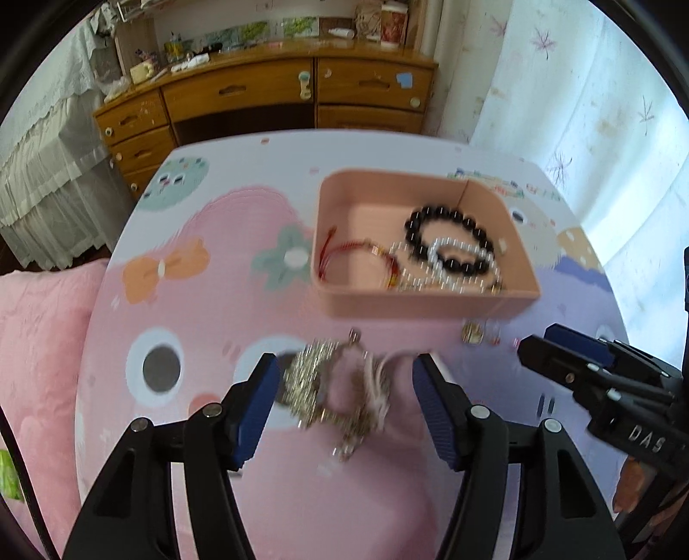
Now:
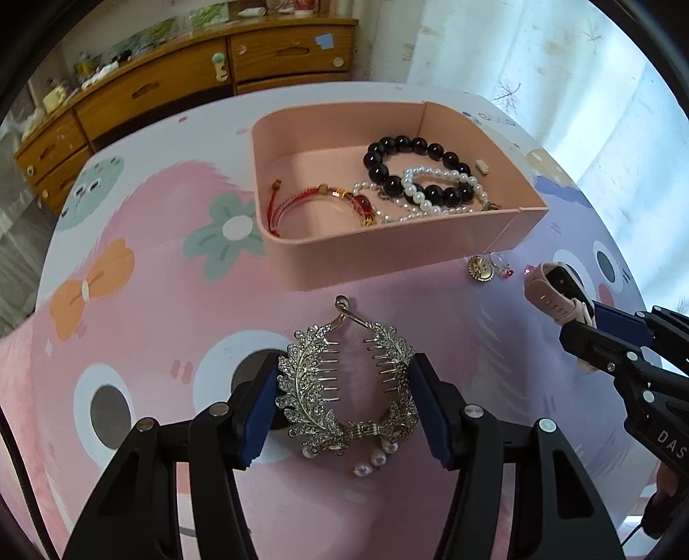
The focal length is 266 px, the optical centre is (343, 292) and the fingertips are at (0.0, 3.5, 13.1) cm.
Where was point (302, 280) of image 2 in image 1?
[333, 312]
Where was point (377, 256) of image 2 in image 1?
[390, 309]
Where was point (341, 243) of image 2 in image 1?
[366, 297]
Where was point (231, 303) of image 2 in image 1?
[279, 313]
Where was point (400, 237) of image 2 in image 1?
[408, 300]
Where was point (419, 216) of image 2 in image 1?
[433, 283]
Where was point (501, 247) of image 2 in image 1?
[498, 316]
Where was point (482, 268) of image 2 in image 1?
[476, 333]
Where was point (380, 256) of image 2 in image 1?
[393, 309]
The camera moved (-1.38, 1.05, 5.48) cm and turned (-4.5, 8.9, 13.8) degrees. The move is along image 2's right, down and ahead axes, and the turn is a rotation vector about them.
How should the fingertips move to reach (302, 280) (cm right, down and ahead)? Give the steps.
Same point in image 1: (333, 312)
Lens distortion: too large to triangulate
Depth ≈ 13.6 cm
Right of the camera = (x − centre x) × depth / focal length = (302 − 343) × 13.6 / 266 = -2.1 cm
Down from the camera = (y − centre y) × depth / focal length = (280 − 292) × 13.6 / 266 = -0.6 cm
Offset = (right, down, depth) − fingertips = (-2.1, -0.6, 13.6) − (0.0, 3.5, 13.1) = (-2.1, -4.1, 0.5) cm
Between the fingers? no
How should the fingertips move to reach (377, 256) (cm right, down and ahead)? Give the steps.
Same point in image 1: (390, 309)
Lens distortion: small
Corrected for the turn = (390, 309) rotated by (4.5, -8.9, -13.8) degrees = (349, 282)
Parallax in x = 349 − 377 = -28 px
Pixels from centre = 349 − 343 = 6 px
Depth = (focal length × move right − pixels from centre × move ahead) / parallax = (266 × (-1.38) − 6 × 5.48) / (-28) = (-367.08 − 32.88) / (-28) = -399.96 / (-28) = 14.3 cm
Right of the camera = (x − centre x) × depth / focal length = (377 − 343) × 14.3 / 266 = 1.8 cm
Down from the camera = (y − centre y) × depth / focal length = (256 − 292) × 14.3 / 266 = -1.9 cm
Offset = (right, down, depth) − fingertips = (1.8, -1.9, 14.3) − (0.0, 3.5, 13.1) = (1.8, -5.4, 1.2) cm
Between the fingers? no
